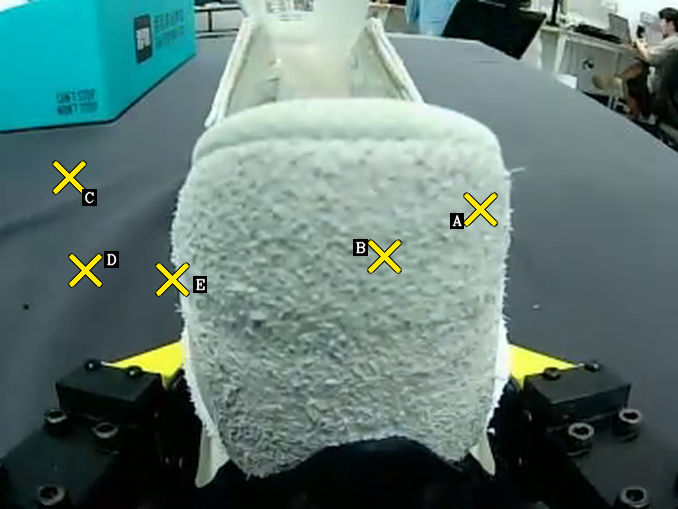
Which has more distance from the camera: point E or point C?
point C
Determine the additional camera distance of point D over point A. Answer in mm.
129
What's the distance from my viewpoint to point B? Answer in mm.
51
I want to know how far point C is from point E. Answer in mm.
160
